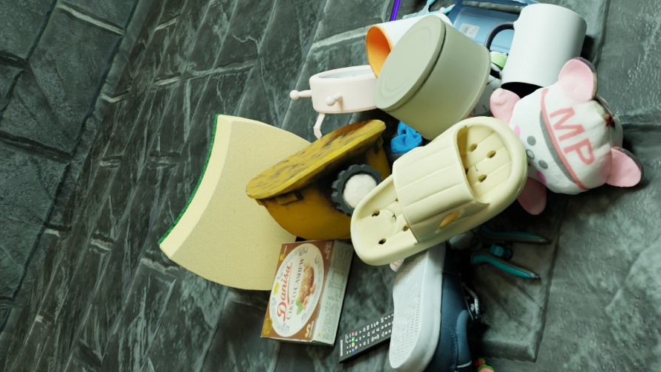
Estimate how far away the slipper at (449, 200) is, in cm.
73.2
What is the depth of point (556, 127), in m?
0.69
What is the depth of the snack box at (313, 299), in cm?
100.0
